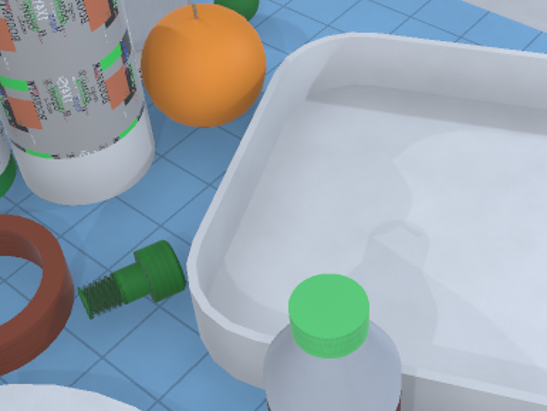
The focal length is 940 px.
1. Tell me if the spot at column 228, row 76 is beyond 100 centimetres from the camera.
no
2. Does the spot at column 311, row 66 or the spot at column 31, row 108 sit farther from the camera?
spot at column 311, row 66
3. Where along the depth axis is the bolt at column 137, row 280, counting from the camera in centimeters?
50.9
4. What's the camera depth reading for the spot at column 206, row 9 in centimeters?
59.0
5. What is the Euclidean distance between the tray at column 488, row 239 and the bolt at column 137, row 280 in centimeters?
19.9
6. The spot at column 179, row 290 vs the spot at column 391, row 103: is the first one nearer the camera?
yes
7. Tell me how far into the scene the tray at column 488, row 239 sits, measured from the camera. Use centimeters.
53.6
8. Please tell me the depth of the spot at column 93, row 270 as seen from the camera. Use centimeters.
54.6
